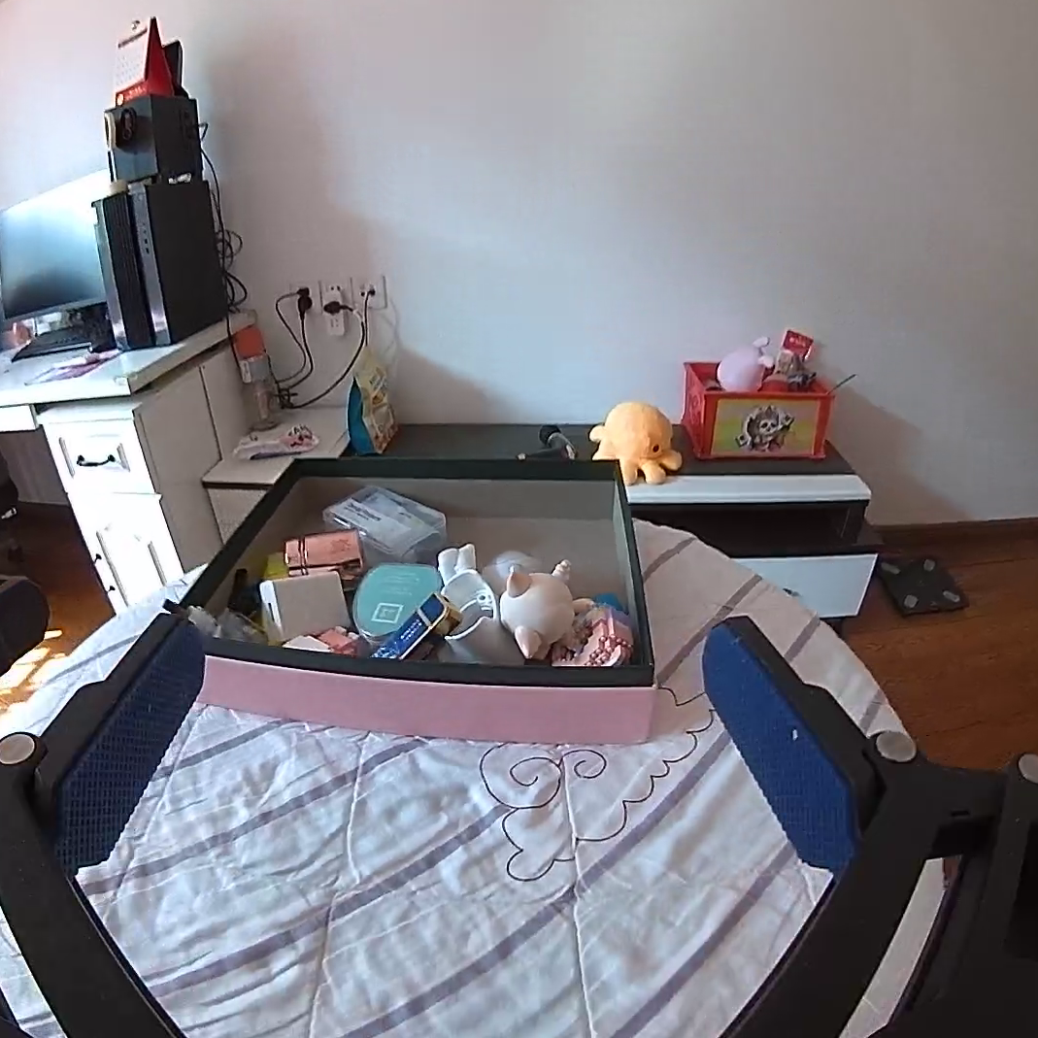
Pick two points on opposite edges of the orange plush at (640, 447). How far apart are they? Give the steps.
Real span ≈ 18.7 cm
Endpoints: (607, 414), (670, 476)
Span in pixels = √((670 − 607)² + (476 − 414)²) = 88 px
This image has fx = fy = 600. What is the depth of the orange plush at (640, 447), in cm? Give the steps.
Distance from the camera = focal length × real span ÷ span in pixels = 600 × 18.7 ÷ 88 = 127.5 cm
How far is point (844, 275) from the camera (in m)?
1.214
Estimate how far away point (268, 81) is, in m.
1.254
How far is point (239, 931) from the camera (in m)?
0.194
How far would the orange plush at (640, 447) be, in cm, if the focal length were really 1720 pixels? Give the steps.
Distance from the camera = focal length × real span ÷ span in pixels = 1720 × 18.7 ÷ 88 = 365.5 cm
